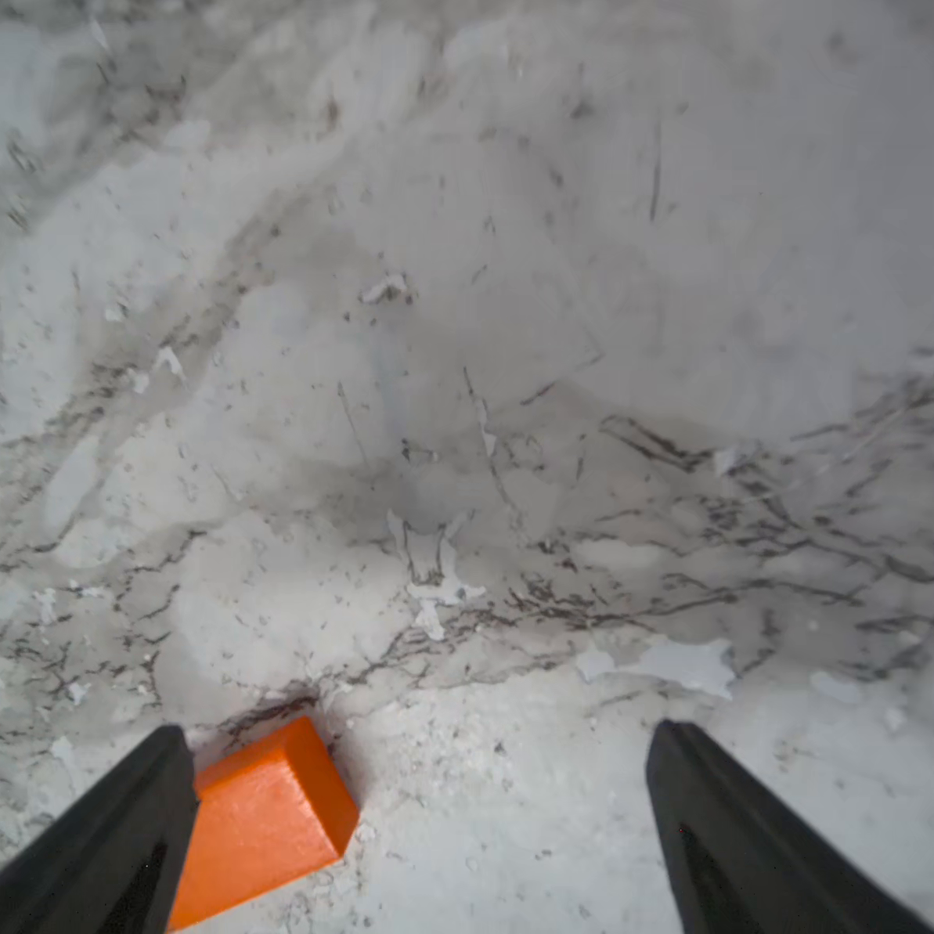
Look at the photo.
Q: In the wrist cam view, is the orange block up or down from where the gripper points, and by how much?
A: down 4 cm
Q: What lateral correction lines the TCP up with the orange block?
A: left 3 cm
